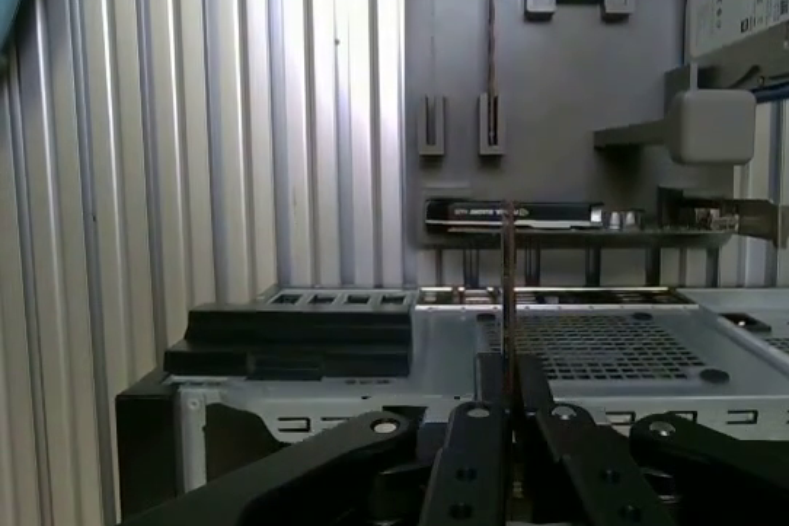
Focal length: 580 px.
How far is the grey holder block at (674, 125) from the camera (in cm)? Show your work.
True span ≈ 2.5 cm
Edges: (674, 159), (675, 95)
Span in the image = √((675 - 674)² + (159 - 95)²) = 64 px
Depth = focal length · true span / span in the image = 580 · 2.5 / 64 = 22.7 cm
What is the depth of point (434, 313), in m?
0.302
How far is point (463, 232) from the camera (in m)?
0.303
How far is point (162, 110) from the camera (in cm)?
35.0
